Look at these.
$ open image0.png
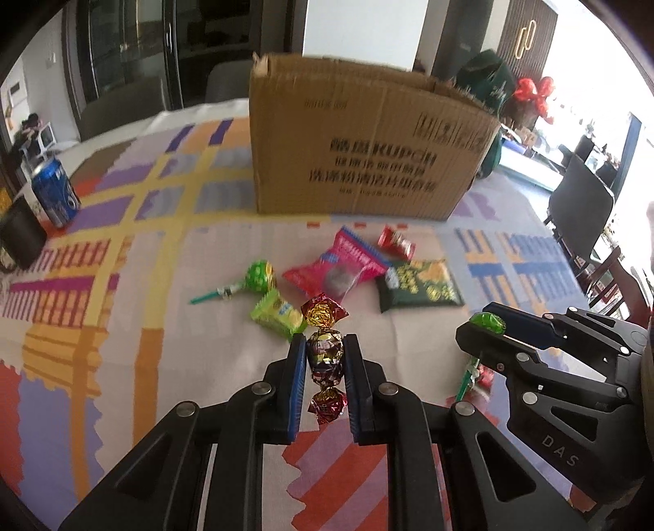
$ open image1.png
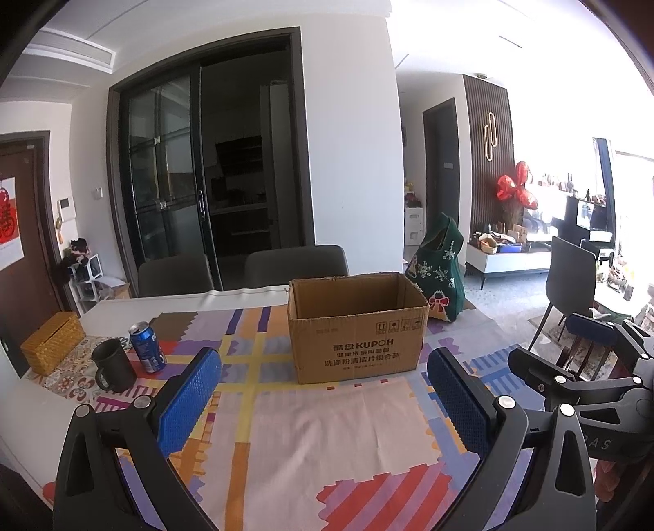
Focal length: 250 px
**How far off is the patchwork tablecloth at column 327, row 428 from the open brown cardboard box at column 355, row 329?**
~168 millimeters

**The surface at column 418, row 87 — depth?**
~2571 millimeters

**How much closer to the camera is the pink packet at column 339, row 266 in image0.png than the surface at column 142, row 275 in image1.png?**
697 millimeters

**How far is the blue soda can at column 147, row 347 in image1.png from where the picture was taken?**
~425 millimeters

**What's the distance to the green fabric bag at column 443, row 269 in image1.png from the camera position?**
~546 millimeters

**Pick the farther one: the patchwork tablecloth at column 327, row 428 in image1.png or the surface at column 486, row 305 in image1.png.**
the surface at column 486, row 305 in image1.png

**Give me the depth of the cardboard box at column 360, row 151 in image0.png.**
~197 millimeters

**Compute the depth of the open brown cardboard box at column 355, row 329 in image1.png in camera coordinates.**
~387 millimeters

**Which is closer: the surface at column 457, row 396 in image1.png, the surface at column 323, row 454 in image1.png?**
the surface at column 457, row 396 in image1.png

